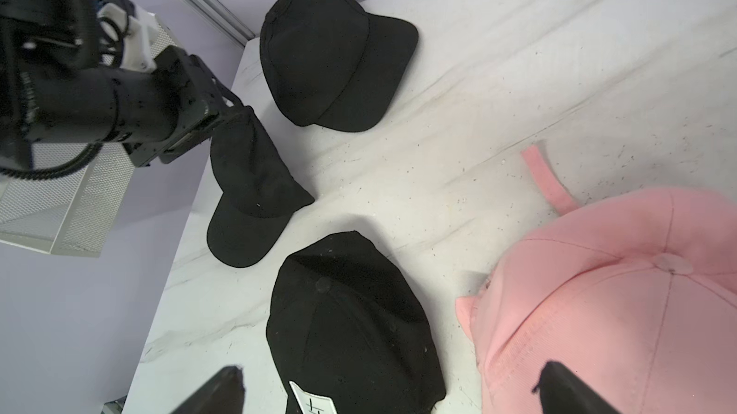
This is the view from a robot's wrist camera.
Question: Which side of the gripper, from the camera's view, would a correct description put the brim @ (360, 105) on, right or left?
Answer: left

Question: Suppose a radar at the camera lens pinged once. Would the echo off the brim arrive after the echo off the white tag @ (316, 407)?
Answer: yes

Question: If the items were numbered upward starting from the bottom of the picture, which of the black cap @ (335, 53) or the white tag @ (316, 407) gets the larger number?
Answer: the black cap

